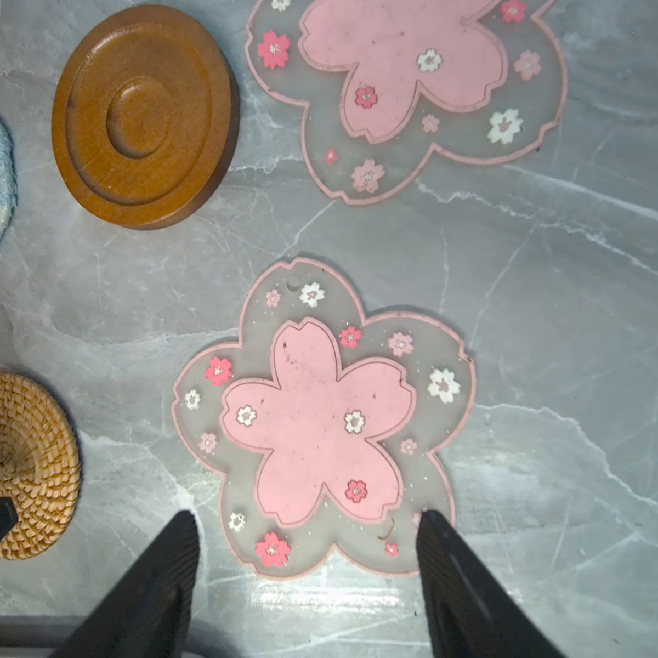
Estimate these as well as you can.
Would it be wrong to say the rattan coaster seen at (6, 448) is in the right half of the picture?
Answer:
Yes
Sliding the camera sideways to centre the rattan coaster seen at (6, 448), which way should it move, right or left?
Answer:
Left
